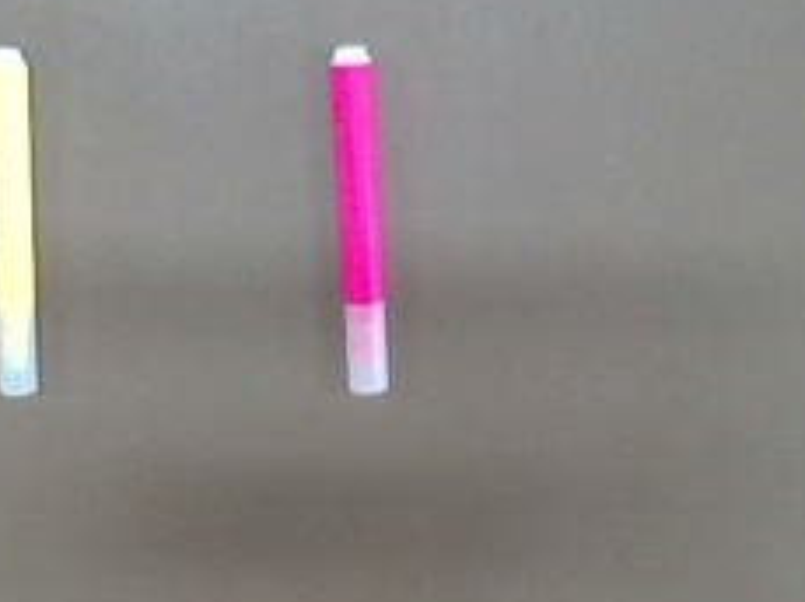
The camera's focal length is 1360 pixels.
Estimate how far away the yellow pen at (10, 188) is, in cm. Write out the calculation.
Real size ~ 13.4 cm
Opposite edges: (6, 46), (17, 396)
Size in the image = sqrt((17 - 6)**2 + (396 - 46)**2) = 350 px
Distance from the camera = focal length * real size / size in the image = 1360 * 13.4 / 350 = 52.1 cm
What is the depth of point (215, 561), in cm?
55.2
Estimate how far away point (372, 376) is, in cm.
53.3
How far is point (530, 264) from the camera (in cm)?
52.9
